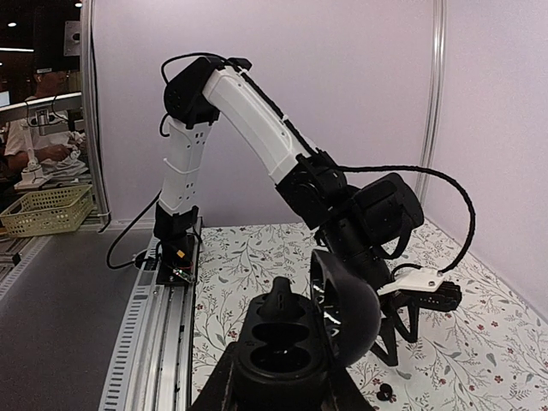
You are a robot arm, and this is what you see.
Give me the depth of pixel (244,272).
That's 611 millimeters.
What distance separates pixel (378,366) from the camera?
About 384 millimeters.
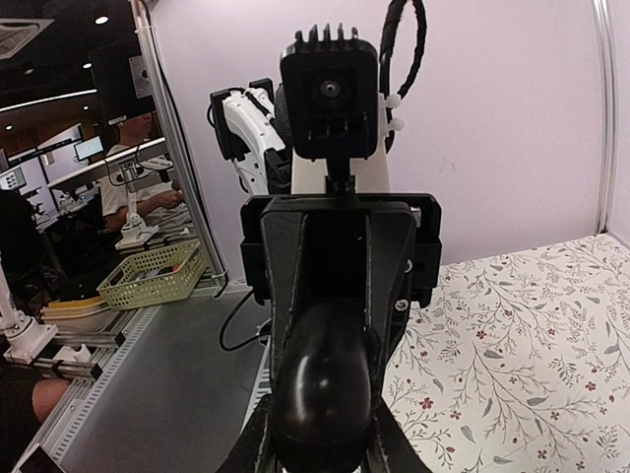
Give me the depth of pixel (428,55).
That's 575 millimeters.
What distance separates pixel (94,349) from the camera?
About 671 millimeters.
